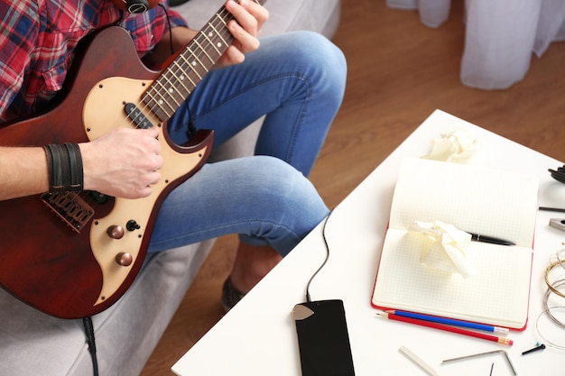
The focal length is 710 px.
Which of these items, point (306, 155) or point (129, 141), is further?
point (306, 155)

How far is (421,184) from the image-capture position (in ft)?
3.50

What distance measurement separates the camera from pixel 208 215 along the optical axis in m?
1.17

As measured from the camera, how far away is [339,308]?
0.98 meters

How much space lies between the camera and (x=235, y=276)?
146 centimetres

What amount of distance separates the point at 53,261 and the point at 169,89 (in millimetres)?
332

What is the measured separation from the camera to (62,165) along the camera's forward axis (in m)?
1.01

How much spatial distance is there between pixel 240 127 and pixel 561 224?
2.05 ft

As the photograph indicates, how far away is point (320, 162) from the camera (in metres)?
1.86

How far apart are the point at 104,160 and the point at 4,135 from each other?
14 centimetres

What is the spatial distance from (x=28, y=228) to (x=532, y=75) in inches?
59.1

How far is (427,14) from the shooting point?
223 cm

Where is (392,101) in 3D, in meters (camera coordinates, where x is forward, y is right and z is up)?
(2.02, 0.31, 0.25)

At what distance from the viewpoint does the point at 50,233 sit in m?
1.07

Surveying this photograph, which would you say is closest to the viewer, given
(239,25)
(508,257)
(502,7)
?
(508,257)

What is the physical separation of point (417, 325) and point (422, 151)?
341 millimetres

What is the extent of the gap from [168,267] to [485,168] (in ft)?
1.96

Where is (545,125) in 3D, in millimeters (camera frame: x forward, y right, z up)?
(1866, 690, 163)

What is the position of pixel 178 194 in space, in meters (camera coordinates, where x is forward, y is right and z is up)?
(1.19, -0.17, -0.01)

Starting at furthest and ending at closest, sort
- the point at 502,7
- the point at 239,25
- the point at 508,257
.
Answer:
the point at 502,7 → the point at 239,25 → the point at 508,257

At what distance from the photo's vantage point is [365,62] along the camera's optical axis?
217 cm

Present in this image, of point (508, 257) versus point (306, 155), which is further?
point (306, 155)
